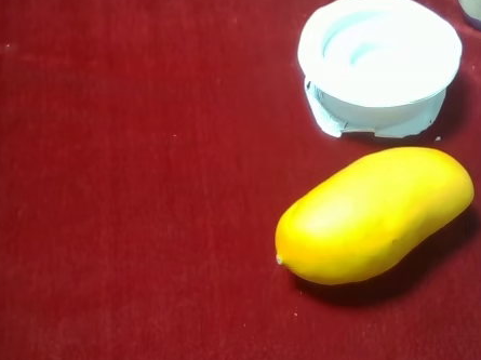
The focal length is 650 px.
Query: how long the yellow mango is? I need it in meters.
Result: about 0.114 metres
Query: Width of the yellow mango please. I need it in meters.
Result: about 0.058 metres
